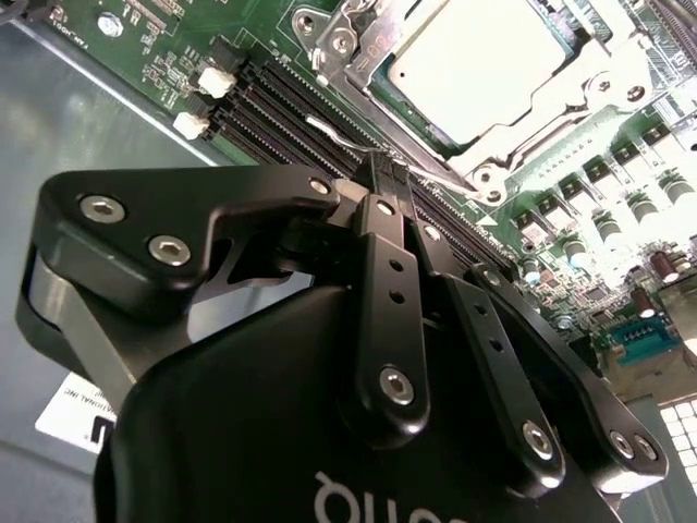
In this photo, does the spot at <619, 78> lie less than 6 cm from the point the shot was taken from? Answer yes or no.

No

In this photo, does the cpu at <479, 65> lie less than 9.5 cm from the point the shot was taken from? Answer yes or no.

No

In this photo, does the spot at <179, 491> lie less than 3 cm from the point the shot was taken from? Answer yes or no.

No

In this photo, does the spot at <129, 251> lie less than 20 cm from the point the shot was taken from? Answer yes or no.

Yes

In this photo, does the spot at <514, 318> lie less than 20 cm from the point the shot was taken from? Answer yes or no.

Yes

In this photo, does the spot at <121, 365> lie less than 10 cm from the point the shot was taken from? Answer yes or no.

Yes

